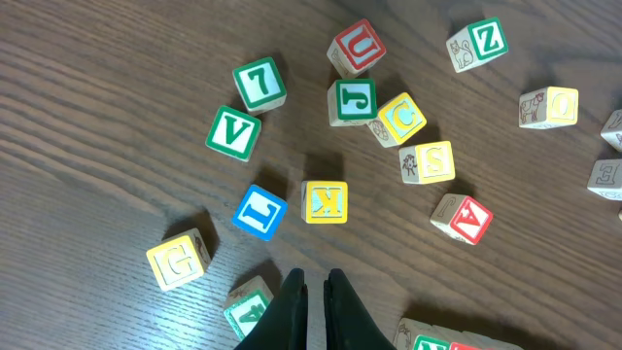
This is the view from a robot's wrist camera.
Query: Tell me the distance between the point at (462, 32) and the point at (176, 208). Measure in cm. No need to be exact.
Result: Around 27 cm
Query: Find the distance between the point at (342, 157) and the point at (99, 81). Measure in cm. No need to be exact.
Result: Around 19 cm
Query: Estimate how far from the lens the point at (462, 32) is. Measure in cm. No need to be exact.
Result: Around 25 cm
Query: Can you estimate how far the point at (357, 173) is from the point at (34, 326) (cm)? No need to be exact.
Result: Around 26 cm
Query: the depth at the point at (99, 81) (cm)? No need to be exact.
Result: Around 23 cm
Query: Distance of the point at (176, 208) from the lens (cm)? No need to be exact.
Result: Around 24 cm
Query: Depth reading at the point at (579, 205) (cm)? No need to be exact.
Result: Around 30 cm
